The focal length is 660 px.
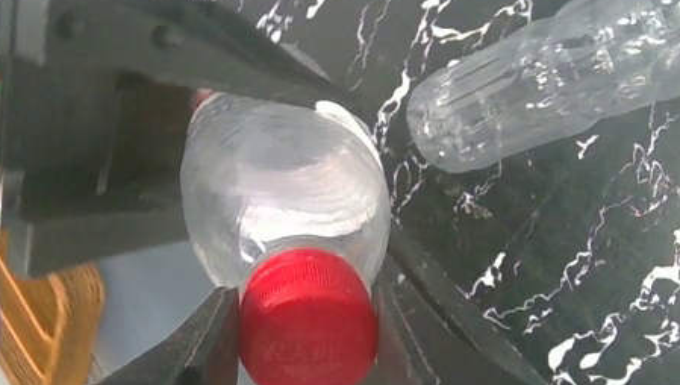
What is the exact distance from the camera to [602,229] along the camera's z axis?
1.232 ft

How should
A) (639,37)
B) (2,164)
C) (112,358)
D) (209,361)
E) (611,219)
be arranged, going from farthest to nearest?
(112,358), (611,219), (639,37), (2,164), (209,361)

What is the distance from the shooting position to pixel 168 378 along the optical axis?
0.289 feet

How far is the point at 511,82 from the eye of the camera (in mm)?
335

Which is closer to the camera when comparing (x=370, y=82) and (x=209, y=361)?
(x=209, y=361)

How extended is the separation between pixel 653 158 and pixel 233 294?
28.9cm

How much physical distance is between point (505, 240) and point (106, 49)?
28.8 cm

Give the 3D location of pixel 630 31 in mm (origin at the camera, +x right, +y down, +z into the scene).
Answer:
(127, -71, 293)

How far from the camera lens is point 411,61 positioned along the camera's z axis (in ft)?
1.482

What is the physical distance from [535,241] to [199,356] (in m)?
0.339

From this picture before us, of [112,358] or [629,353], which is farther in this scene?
[112,358]

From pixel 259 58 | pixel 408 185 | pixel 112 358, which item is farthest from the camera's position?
pixel 112 358

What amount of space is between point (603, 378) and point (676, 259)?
0.085m

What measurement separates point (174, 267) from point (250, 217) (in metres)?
0.548

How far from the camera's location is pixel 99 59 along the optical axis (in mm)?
205

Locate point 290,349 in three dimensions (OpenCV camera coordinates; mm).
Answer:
(-11, 34, 139)

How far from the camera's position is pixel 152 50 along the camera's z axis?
0.708 feet

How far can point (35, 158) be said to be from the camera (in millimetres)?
217

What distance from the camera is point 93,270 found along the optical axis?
0.825m

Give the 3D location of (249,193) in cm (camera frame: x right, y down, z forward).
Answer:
(-2.7, 0.0, 19.3)

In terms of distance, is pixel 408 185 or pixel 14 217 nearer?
pixel 14 217

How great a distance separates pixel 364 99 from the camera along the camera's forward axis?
0.485m

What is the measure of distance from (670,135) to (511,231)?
11.0 centimetres
